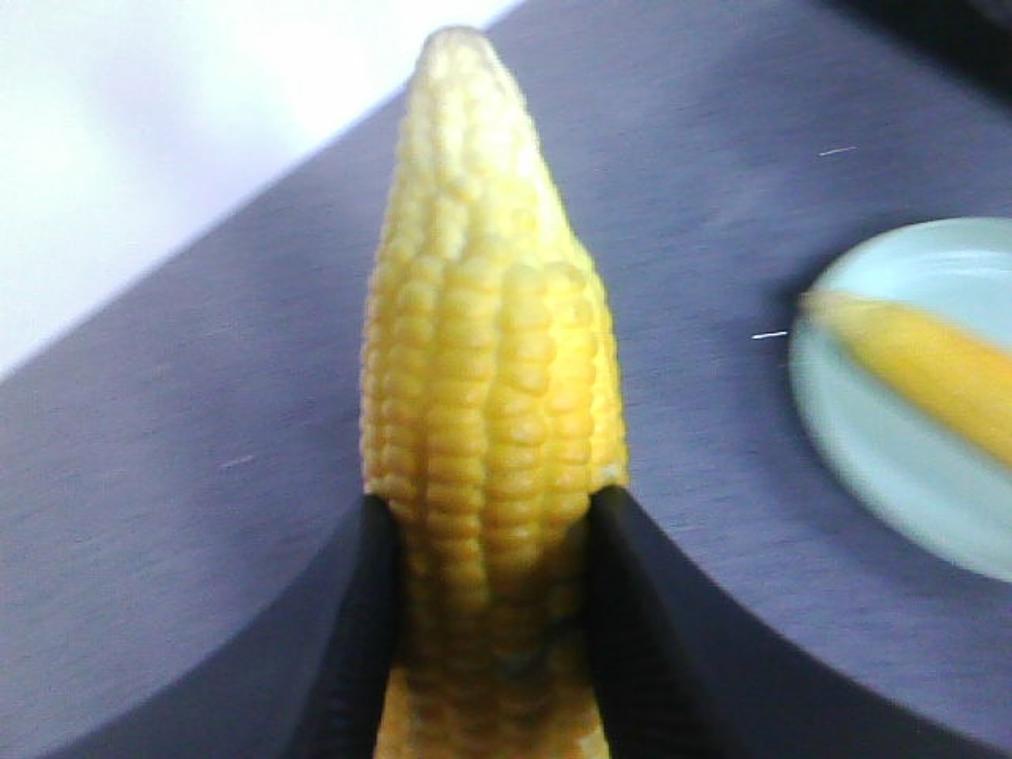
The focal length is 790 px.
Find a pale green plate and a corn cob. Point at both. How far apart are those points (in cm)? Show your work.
Pale green plate: pixel (925, 481), depth ≈ 38.4 cm
Corn cob: pixel (951, 372), depth ≈ 38.3 cm
Difference across the image ≈ 5.4 cm
Depth difference = 38.4 − 38.3 = 0.1 cm
Total distance = √(difference across the image² + depth difference²) = √(5.4² + 0.1²) = 5.4 cm
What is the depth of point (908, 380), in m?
0.40
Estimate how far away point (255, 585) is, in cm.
42.9
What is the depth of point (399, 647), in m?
0.08
